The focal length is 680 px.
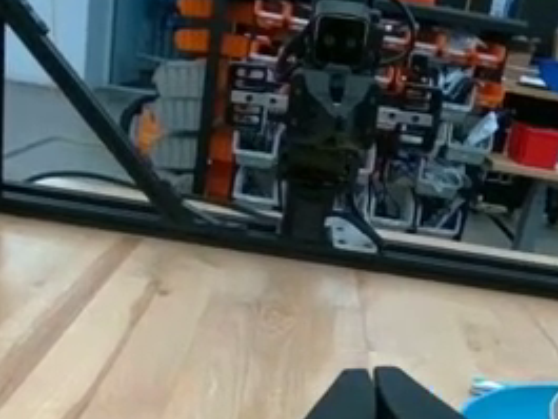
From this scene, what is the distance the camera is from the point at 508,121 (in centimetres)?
242.4

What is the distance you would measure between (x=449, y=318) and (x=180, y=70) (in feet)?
7.828

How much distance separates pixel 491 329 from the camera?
2.057 feet

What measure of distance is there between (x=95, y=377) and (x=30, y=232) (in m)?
0.297

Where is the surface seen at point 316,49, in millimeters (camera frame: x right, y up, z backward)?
(33, 134, -592)

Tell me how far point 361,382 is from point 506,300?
66.6cm

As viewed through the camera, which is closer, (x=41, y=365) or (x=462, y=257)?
(x=41, y=365)

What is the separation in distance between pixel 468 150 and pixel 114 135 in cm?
171.8

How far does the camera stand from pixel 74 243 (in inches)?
27.10

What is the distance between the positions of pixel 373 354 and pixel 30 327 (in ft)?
0.871

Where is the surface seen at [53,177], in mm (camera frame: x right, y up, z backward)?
(-288, 38, -890)

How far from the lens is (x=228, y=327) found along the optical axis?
550 millimetres

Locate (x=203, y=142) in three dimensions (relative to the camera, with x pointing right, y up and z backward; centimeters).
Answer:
(-28.4, 24.7, -261.5)

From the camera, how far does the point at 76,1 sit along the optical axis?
4949 millimetres

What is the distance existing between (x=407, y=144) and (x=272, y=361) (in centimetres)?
22.9

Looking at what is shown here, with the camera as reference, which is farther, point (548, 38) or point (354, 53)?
point (548, 38)

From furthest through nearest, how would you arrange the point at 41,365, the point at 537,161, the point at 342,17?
the point at 537,161 > the point at 342,17 > the point at 41,365

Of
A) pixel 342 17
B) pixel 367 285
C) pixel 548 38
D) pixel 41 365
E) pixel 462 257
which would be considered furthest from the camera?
pixel 548 38

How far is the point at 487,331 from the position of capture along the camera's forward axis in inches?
24.44

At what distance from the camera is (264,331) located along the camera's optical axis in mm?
555

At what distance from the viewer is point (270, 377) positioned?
0.478 metres

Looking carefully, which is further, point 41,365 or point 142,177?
point 142,177

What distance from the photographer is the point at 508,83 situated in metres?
2.285
